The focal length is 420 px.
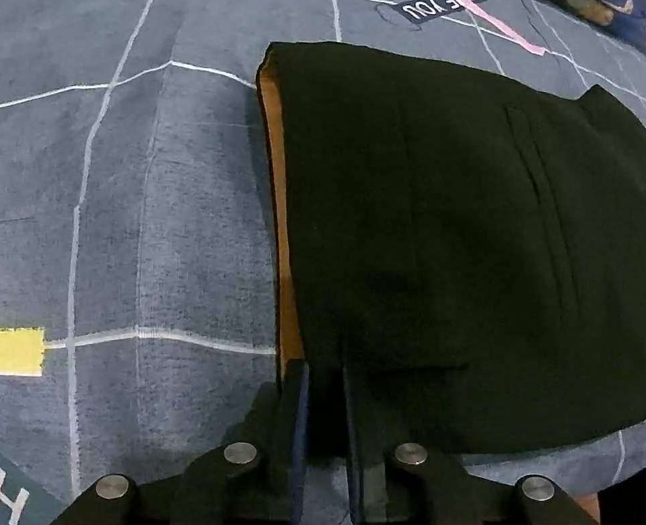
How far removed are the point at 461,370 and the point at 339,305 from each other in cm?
4.8

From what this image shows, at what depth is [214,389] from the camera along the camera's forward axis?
0.399 feet

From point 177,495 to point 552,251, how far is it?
0.531ft

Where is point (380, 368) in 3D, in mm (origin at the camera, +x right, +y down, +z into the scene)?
(18, 33, 126)

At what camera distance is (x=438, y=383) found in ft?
0.43

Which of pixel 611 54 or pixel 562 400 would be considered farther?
pixel 611 54

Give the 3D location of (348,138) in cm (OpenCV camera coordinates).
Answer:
(1.0, -4.7, 15.2)

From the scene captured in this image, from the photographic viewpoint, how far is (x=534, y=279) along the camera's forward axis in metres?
0.15

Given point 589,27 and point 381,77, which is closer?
point 381,77

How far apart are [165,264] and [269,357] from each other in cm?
4.7

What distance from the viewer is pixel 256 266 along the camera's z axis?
0.14 m

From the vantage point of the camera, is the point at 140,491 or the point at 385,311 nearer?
the point at 140,491

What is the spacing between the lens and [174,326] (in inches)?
4.98

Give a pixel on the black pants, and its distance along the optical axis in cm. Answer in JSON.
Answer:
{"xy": [490, 240], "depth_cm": 15.0}

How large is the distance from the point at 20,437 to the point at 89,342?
0.142ft

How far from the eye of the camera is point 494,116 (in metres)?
0.18

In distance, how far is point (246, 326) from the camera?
133 millimetres

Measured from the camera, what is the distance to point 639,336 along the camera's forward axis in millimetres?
158
